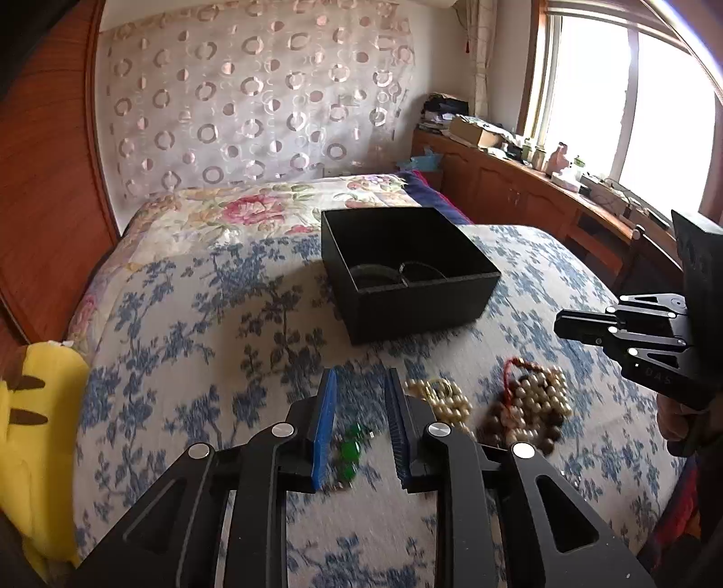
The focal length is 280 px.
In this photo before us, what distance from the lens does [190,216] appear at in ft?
3.15

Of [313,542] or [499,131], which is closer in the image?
[313,542]

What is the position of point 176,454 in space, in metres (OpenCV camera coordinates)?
(-0.122, 0.097, 0.135)

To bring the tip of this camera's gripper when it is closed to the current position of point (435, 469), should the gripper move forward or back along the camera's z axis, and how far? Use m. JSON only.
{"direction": "back", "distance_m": 0.067}

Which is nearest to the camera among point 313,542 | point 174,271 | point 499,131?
point 313,542

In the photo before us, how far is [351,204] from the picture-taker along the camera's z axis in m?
1.11

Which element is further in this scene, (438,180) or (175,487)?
(438,180)

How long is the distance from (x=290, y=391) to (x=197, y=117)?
6.682 feet

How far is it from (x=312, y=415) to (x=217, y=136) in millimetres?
2075

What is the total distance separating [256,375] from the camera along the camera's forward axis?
0.623 feet

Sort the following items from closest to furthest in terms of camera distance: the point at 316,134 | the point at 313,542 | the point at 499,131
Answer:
1. the point at 313,542
2. the point at 499,131
3. the point at 316,134

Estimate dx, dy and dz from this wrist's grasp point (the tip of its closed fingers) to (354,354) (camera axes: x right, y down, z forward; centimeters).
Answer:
(-0.5, 0.1, 8.1)

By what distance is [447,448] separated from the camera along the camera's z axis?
0.07m

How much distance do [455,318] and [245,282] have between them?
0.20m

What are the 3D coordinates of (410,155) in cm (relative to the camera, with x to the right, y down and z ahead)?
(41.9, -128.1, 207.5)

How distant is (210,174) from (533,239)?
6.625 ft

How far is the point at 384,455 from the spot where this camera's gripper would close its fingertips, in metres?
0.06

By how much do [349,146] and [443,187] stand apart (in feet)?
2.52

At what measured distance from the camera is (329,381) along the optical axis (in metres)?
0.11

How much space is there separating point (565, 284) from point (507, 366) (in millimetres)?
228

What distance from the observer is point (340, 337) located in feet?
0.73

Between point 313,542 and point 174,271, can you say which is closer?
point 313,542

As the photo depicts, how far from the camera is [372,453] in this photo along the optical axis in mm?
156

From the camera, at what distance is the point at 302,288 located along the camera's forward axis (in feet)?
0.86

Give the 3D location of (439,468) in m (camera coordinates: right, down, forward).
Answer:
(0.021, 0.043, 0.064)

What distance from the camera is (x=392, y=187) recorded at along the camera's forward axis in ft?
4.28

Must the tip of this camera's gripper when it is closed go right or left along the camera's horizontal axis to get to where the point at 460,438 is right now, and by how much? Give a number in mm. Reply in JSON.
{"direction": "right", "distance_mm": 28}
